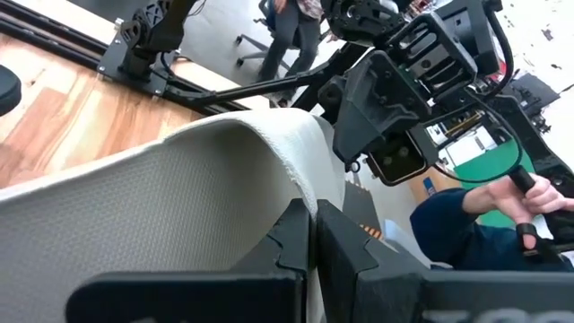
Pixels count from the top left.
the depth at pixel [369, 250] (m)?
About 0.067 m.
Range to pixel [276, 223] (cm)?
Maybe 8.3 cm.
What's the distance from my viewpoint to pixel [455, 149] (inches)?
Roughly 164.4 in from the viewpoint.
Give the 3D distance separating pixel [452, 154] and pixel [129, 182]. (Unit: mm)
I'd say 4731 mm.
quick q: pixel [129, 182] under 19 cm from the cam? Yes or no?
yes
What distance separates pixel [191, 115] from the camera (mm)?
Roughly 682 mm from the viewpoint.
